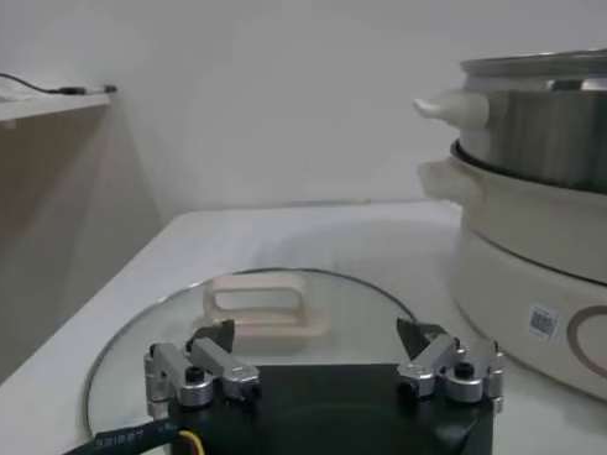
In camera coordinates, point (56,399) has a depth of 0.310 metres.
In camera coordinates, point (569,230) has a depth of 0.252 metres.
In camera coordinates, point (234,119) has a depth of 0.671 metres.
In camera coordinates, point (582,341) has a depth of 0.262 metres.
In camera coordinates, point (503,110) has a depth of 0.277 metres.
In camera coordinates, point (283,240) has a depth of 0.575 metres.
